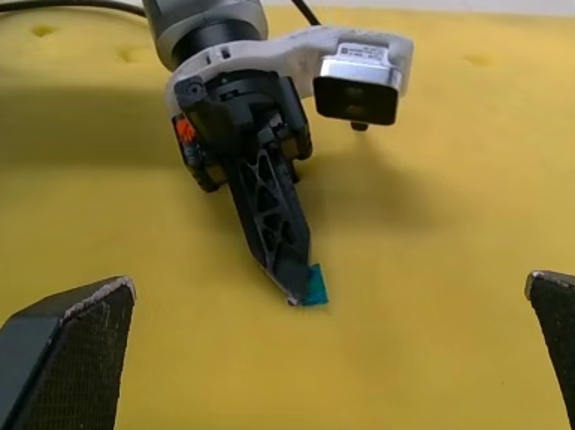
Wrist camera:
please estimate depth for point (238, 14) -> 29.3 centimeters.
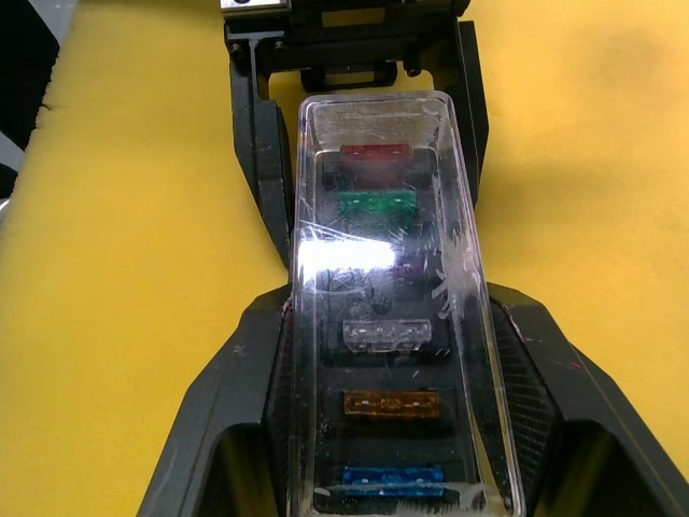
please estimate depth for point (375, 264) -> 9.4 centimeters.
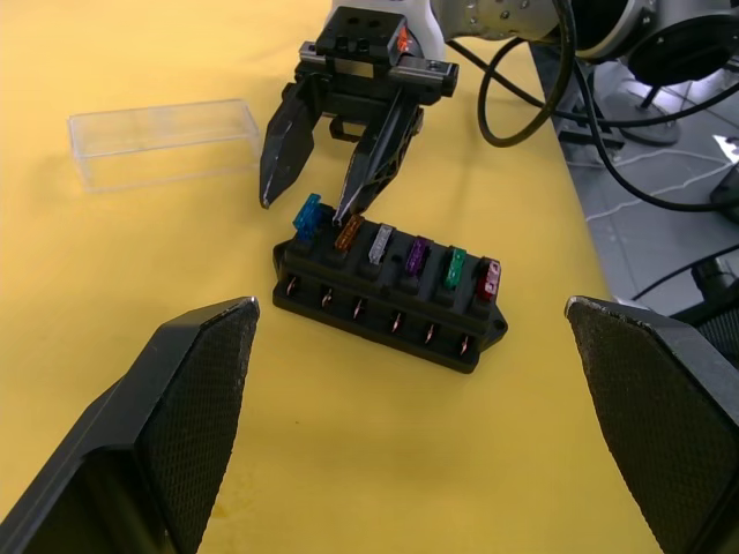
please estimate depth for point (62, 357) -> 16.7 centimeters.
